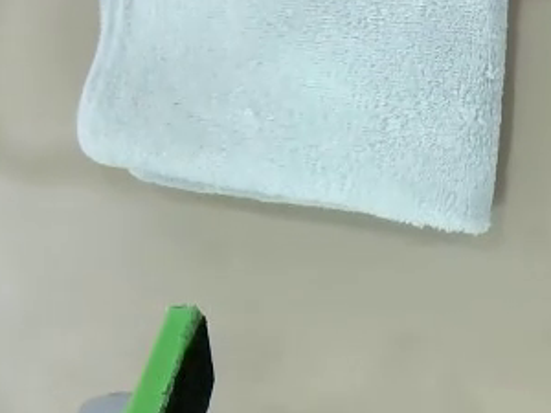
Prompt: From this vantage point, how far off is the surface at x=44, y=300? Reply in plain English.
Response: In this image, the depth of the surface at x=44, y=300 is roughly 42.8 centimetres.

Prompt: what is distance of the surface at x=234, y=44 to the camera
Reply in plain English.
Response: The surface at x=234, y=44 sits 27.4 centimetres from the camera.

Prompt: how far away is the surface at x=35, y=28 from the camera in this shot
Reply in plain English.
Response: The range from the camera to the surface at x=35, y=28 is 35.1 centimetres.

Prompt: Who's farther from the camera here, the surface at x=302, y=101 or the surface at x=206, y=257? Reply in plain English.
Response: Of the surface at x=302, y=101 and the surface at x=206, y=257, the more distant from the viewpoint is the surface at x=206, y=257.

